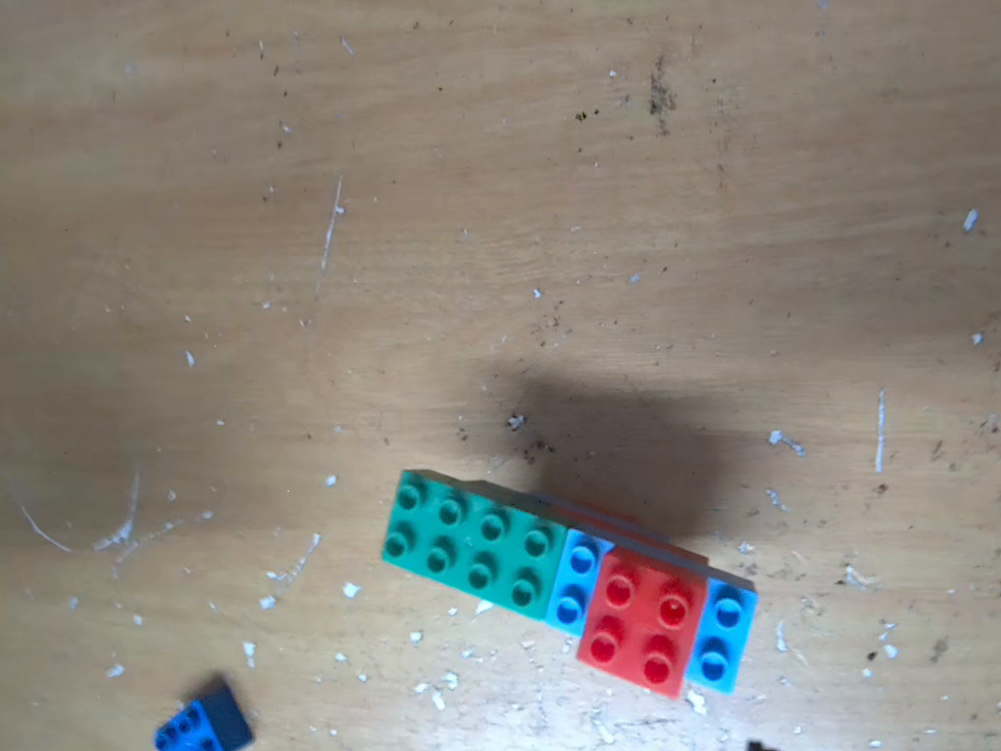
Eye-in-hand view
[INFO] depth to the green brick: 7.9 inches
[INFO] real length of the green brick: 2.4 inches
